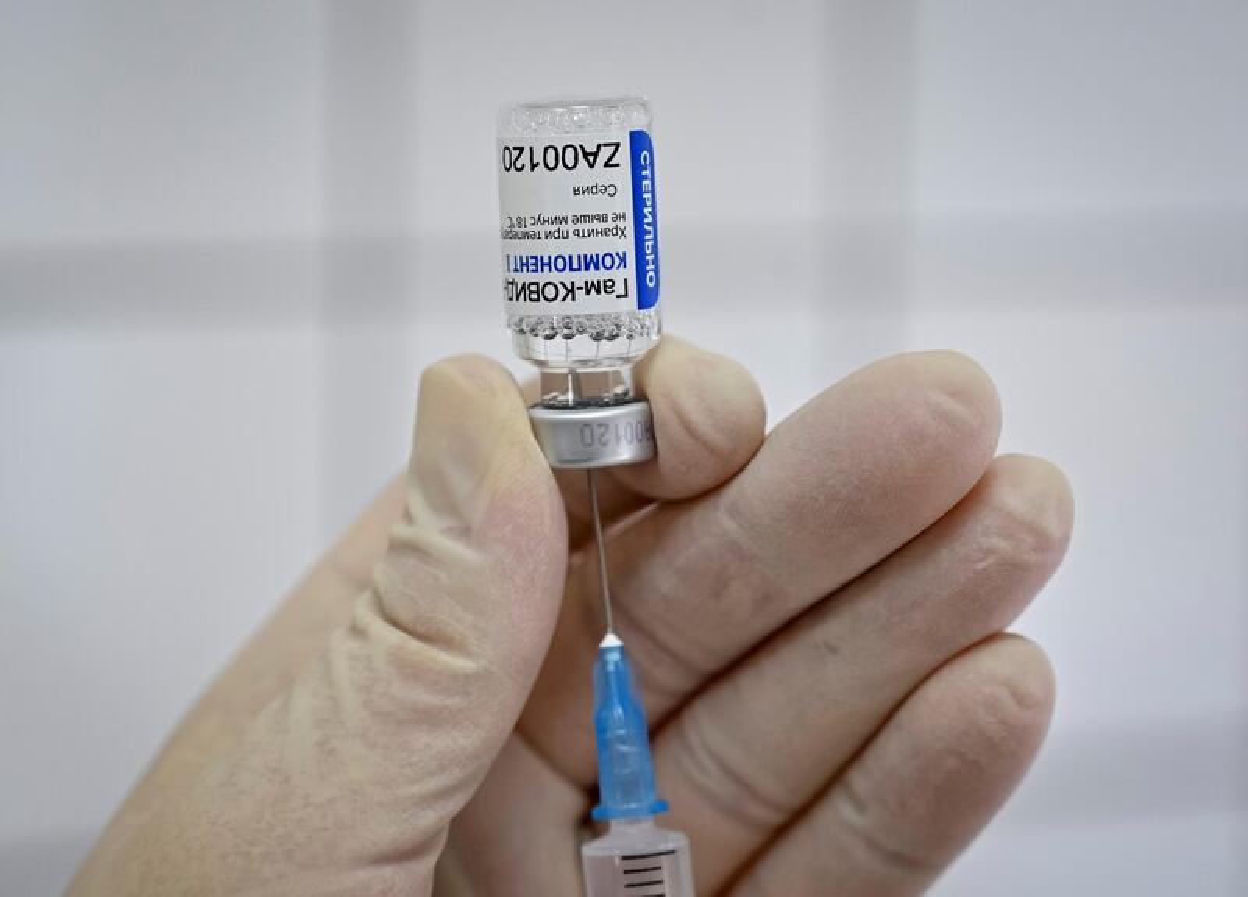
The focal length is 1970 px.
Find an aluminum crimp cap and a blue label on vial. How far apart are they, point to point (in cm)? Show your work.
Aluminum crimp cap: at (595, 434), depth: about 21.4 cm
Blue label on vial: at (645, 219), depth: about 20.8 cm
Offset across the image: about 2.3 cm
Depth offset = 21.4 - 20.8 = 0.6 cm
Straight-line distance = sqrt(offset across the image^2 + depth offset^2) = sqrt(2.3^2 + 0.6^2) = 2.4 cm
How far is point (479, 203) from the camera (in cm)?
29.7
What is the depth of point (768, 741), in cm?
23.0
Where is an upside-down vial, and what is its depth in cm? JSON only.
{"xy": [579, 234], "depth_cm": 20.6}
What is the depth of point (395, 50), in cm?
29.0
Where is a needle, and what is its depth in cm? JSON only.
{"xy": [601, 553], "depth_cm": 22.3}
